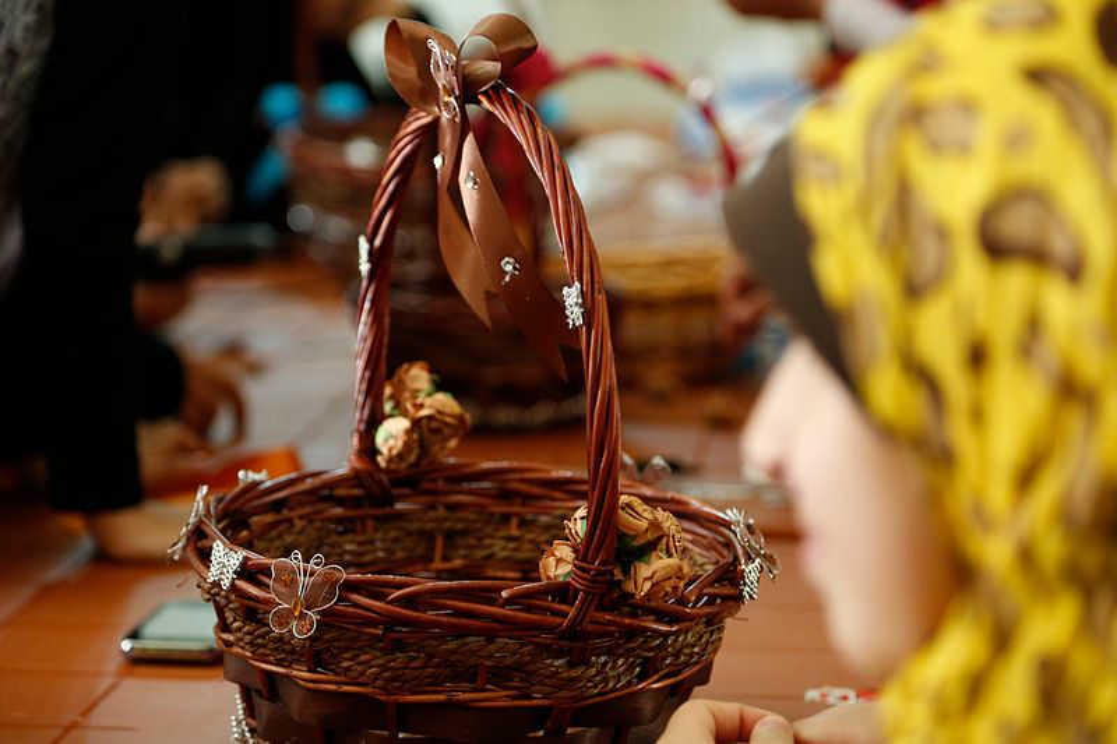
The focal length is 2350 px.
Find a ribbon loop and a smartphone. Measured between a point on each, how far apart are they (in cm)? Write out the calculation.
Ribbon loop: at (468, 176), depth ~ 131.8 cm
Smartphone: at (175, 634), depth ~ 156.8 cm
Gap in the image plane ~ 35.1 cm
Depth gap = 156.8 - 131.8 = 25.0 cm
Distance = sqrt(gap in the image plane**2 + depth gap**2) = sqrt(35.1**2 + 25.0**2) = 43.1 cm
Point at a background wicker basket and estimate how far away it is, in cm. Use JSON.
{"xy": [663, 258], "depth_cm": 231.4}
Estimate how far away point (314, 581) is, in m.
1.253
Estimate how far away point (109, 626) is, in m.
1.626
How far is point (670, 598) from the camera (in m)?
1.274
